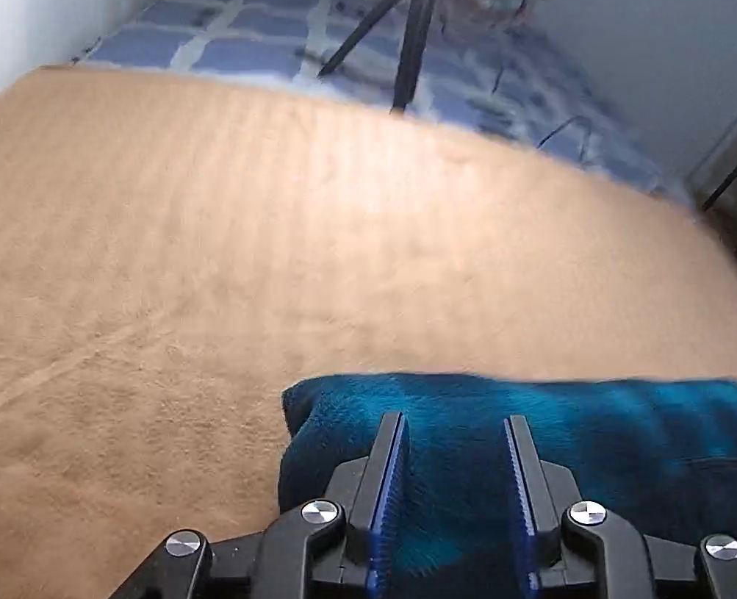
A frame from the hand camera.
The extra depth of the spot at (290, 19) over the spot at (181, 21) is 0.095 m.
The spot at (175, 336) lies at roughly 0.248 m from the camera.
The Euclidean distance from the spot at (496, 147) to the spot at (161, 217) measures 0.402 m.
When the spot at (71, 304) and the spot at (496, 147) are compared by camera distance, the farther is the spot at (496, 147).
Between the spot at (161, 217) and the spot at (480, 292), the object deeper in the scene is the spot at (480, 292).
